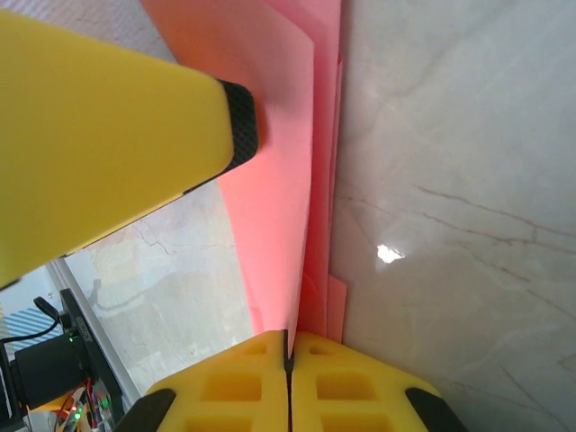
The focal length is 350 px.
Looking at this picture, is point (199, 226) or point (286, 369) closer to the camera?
point (286, 369)

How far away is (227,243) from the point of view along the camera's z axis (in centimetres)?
11.4

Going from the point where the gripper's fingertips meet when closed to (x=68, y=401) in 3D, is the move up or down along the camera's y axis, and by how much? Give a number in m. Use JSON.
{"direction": "down", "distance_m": 0.173}

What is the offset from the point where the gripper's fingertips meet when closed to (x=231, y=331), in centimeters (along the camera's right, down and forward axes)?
(-2.0, 0.6, 3.3)

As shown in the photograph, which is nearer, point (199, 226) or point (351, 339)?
point (351, 339)

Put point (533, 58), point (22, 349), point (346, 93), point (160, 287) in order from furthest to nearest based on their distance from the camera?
1. point (22, 349)
2. point (160, 287)
3. point (346, 93)
4. point (533, 58)

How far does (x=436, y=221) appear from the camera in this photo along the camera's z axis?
0.06m

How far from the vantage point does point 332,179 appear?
0.07 metres

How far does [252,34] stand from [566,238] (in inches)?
2.77

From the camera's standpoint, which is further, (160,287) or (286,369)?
(160,287)

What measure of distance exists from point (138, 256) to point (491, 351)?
17.5 cm

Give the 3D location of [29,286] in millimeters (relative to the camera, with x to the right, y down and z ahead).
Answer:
(-448, 122, 616)

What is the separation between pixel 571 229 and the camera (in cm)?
4.5

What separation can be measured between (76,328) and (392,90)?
1.478 feet

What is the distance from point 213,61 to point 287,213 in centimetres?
4.7

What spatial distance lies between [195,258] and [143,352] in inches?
5.21

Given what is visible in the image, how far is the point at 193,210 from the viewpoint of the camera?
0.419ft

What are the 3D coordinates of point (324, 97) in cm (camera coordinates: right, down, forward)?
(0.8, -2.3, 6.8)

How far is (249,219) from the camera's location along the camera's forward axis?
97 millimetres

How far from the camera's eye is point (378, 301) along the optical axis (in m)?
0.07

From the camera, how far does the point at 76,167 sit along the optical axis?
0.138 ft

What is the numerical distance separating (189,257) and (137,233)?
0.195 feet

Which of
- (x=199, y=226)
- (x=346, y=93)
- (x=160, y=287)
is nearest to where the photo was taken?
(x=346, y=93)

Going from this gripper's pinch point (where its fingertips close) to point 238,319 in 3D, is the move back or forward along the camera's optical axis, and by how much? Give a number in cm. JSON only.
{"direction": "forward", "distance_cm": 2.7}

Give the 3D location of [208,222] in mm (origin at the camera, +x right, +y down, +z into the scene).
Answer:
(-26, 2, 121)

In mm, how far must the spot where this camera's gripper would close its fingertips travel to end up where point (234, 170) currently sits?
50

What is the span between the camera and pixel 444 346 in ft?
0.21
